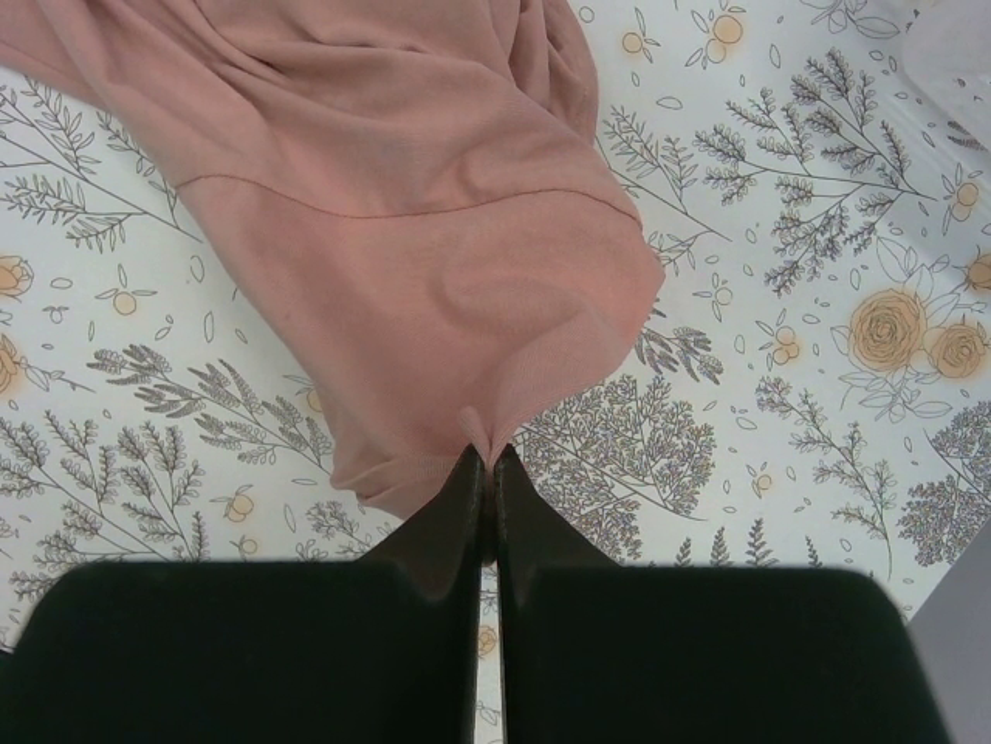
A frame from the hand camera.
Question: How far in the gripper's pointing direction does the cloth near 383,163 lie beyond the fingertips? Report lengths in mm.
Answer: 119 millimeters.

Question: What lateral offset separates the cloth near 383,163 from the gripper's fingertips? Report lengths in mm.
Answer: 40 millimeters left.

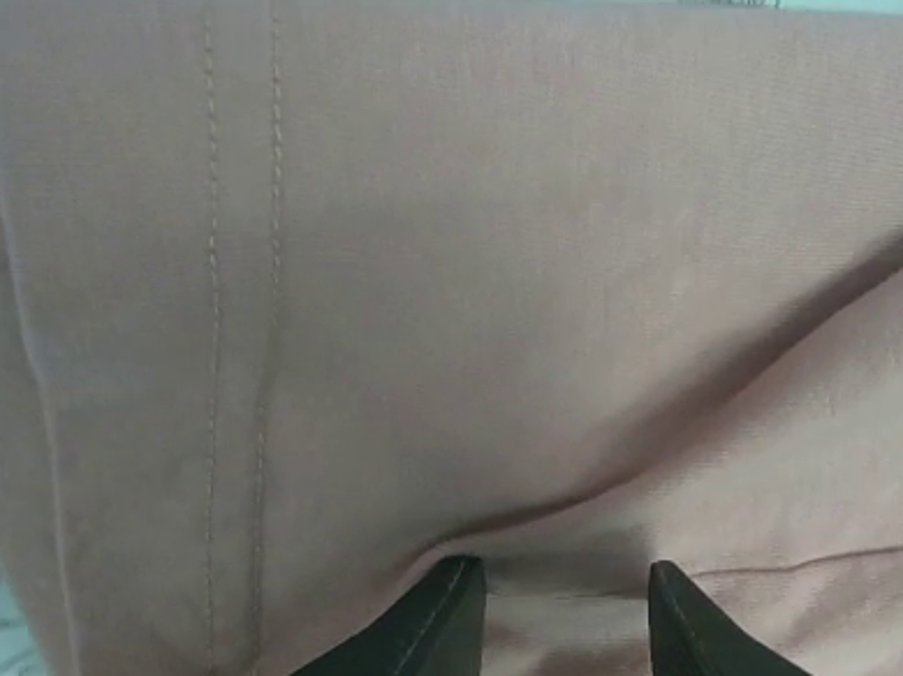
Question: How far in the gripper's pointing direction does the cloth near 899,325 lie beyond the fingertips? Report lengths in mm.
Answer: 23 millimeters.

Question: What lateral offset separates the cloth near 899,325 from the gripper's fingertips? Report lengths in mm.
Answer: 52 millimeters right.

